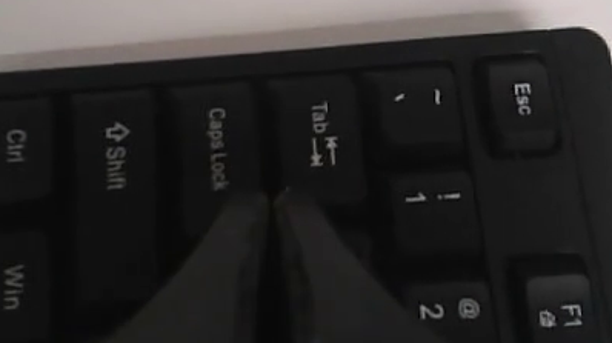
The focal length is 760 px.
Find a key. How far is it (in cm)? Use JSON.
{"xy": [317, 122], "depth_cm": 13.8}
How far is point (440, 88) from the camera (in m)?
0.139
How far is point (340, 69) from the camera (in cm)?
14.3
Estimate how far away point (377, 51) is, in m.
0.145
